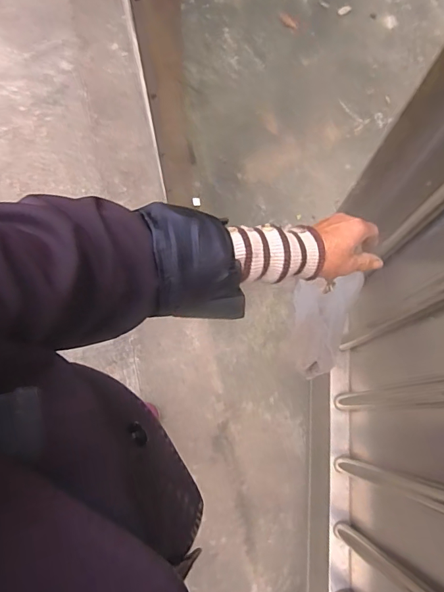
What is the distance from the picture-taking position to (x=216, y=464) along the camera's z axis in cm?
113.5

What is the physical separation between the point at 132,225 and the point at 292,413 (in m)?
0.932

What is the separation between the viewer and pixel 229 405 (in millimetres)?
1176

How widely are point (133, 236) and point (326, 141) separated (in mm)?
1182

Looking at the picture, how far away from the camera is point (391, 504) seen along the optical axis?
2.562 feet

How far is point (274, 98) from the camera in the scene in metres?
1.429

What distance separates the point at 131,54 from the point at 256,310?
892mm

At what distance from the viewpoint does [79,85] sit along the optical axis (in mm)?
1391

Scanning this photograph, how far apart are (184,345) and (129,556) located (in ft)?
3.209

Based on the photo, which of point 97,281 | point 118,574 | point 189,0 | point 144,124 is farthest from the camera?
point 189,0

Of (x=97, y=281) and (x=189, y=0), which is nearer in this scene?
(x=97, y=281)

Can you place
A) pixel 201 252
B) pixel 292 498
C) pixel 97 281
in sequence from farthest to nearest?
pixel 292 498, pixel 201 252, pixel 97 281

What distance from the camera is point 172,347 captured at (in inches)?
45.84

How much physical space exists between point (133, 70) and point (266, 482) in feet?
4.201

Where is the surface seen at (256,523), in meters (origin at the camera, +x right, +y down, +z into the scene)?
(0.085, 0.562, 1.055)

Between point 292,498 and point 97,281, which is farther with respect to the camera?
point 292,498

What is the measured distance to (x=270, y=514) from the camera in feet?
3.473

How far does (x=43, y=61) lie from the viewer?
140.3cm

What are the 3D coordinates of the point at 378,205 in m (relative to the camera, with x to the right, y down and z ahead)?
(0.260, -0.148, 0.751)

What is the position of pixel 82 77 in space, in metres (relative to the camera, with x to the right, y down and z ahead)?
(-0.429, -0.666, 1.393)

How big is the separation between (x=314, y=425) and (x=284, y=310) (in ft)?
1.049

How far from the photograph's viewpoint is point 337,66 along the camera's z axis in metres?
1.463

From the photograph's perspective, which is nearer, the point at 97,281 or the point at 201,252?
the point at 97,281
